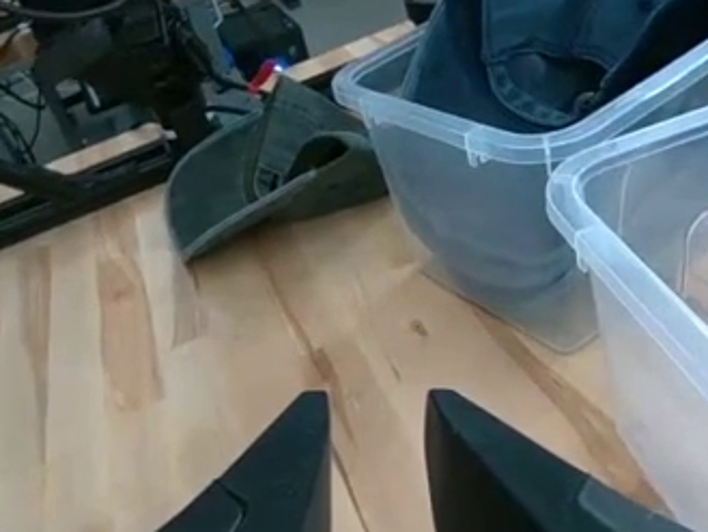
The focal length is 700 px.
### Estimate depth: the spot at <541, 509>.
0.067 m

### If I'm looking through this camera, how far away is the spot at <683, 326>?
0.205 m

### Which of these is closer to the viewer: the spot at <489, 451> or the spot at <97, 429>?
the spot at <489, 451>

